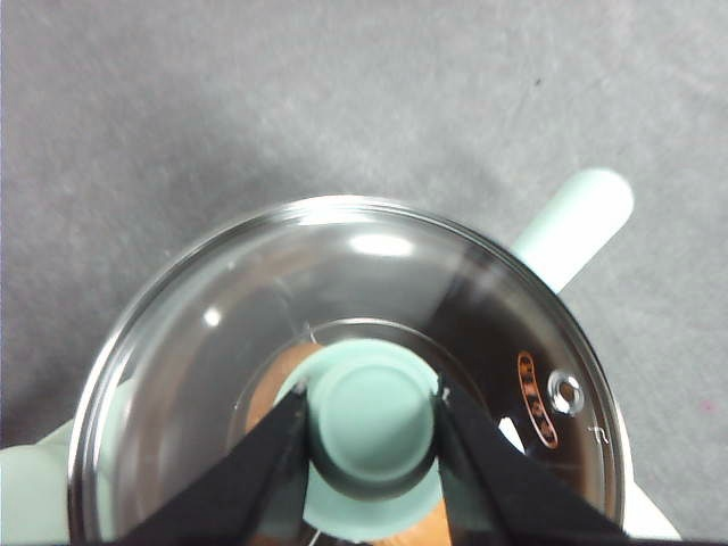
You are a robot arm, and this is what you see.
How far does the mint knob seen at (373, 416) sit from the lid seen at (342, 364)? 1.3 cm
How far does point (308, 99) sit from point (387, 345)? 29.9 cm
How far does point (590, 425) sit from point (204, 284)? 12.7 cm
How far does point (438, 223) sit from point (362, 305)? 4.1 cm
